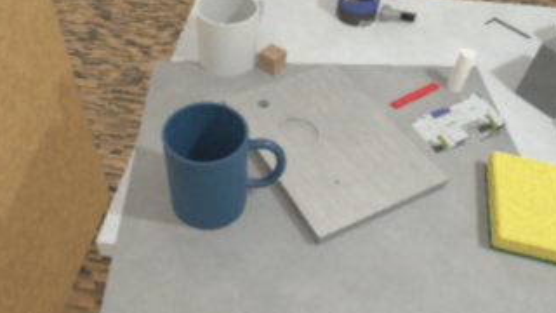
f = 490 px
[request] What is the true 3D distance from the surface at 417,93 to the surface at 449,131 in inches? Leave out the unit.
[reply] 3
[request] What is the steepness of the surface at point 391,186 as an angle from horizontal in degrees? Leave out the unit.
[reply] 0
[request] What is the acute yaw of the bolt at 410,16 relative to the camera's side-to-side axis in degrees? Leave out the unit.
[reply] 14
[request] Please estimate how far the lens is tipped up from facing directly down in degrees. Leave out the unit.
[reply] 41
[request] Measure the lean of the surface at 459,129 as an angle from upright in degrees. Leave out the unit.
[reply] 76
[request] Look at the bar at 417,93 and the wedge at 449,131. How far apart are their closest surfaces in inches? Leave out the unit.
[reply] 1
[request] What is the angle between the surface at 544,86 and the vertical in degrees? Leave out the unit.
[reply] 0
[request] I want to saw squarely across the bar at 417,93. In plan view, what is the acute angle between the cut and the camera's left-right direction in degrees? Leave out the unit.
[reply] 50
